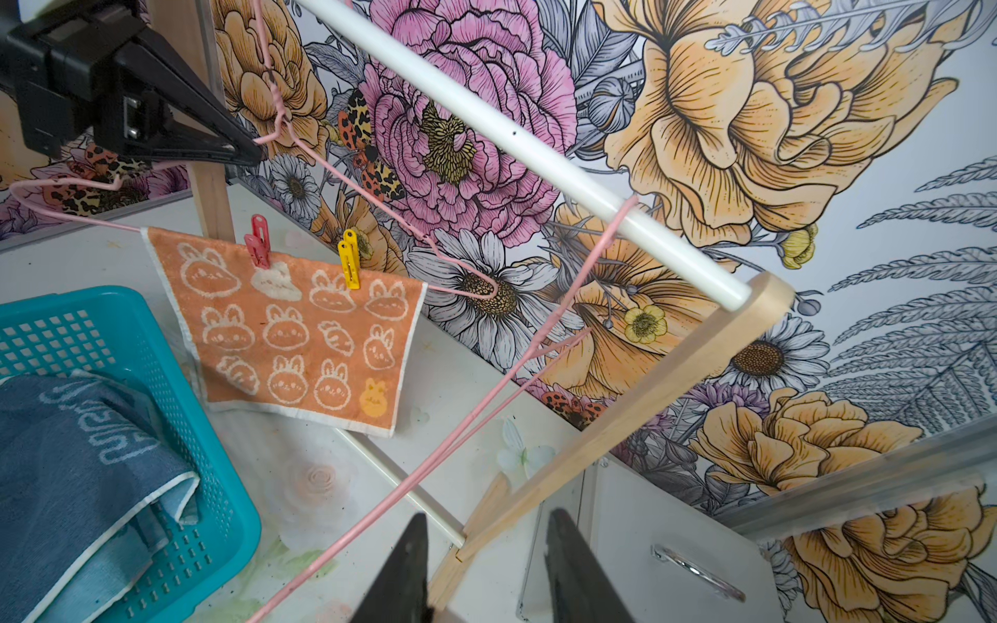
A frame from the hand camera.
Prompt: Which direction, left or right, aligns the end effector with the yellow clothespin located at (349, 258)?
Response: left

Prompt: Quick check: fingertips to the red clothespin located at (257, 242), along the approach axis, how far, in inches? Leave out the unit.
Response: 10.1

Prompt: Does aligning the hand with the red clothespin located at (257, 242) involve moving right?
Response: no

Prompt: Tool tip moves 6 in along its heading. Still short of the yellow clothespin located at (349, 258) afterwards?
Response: yes

